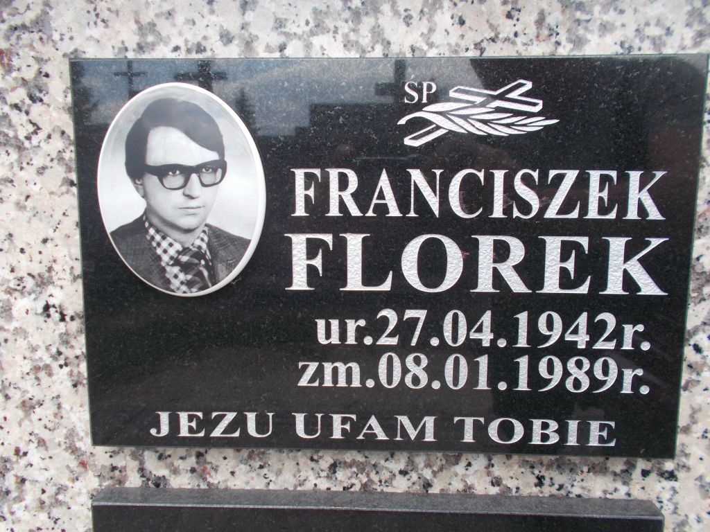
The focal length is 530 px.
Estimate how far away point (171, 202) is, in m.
0.254
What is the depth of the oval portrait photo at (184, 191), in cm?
25.8
